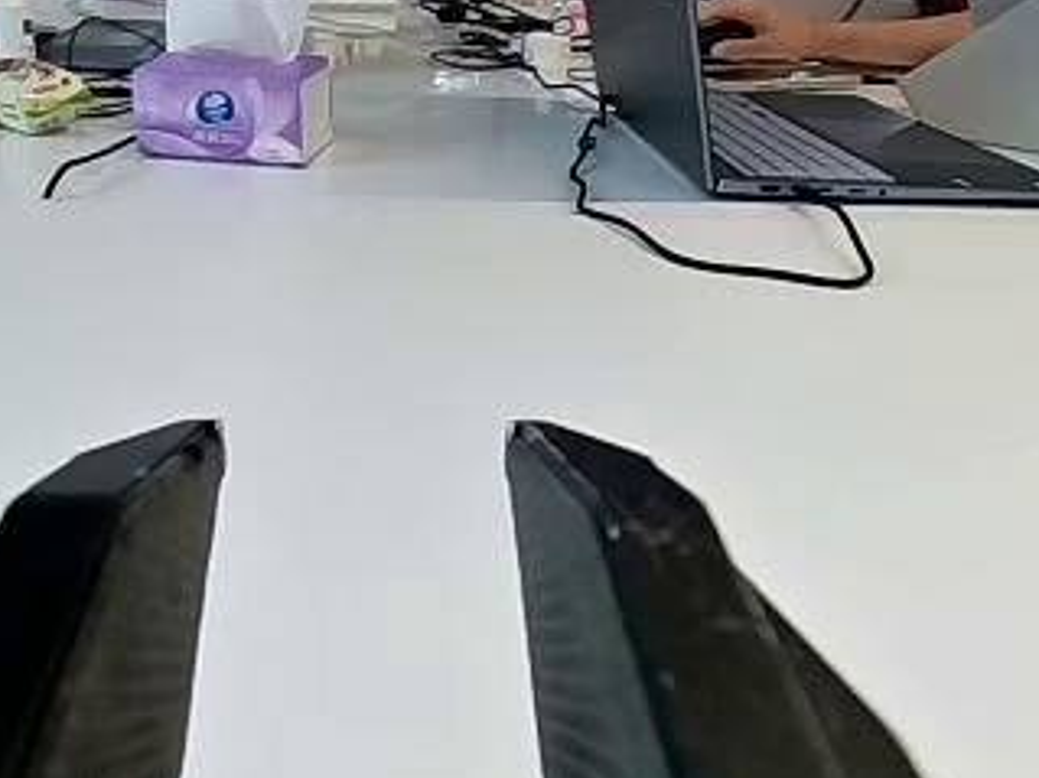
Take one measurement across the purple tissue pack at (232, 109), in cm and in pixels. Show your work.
Physical size ≈ 6.9 cm
Edges: (229, 159), (236, 55)
Size in the image = √((236 - 229)² + (159 - 55)²) = 104 px
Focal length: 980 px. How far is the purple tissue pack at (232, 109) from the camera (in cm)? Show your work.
Distance = focal length · physical size / size in the image = 980 · 6.9 / 104 = 65.0 cm
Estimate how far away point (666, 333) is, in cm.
44.3
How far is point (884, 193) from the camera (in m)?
0.65
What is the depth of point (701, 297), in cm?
48.6
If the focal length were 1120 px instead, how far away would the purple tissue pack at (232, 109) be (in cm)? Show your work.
Distance = focal length · physical size / size in the image = 1120 · 6.9 / 104 = 74.3 cm
